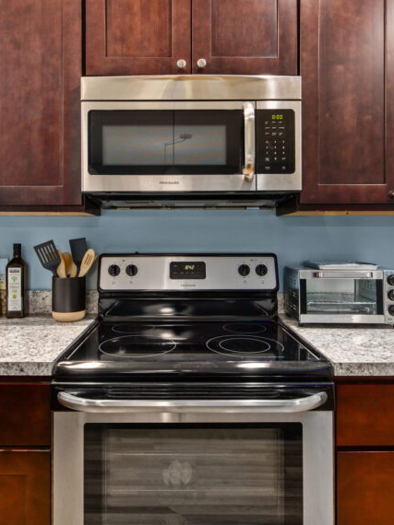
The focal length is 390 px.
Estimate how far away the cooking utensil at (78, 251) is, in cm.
169.9
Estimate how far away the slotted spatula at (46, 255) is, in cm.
160.4
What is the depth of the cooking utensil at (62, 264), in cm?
160.4
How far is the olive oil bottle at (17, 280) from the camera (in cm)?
161.6
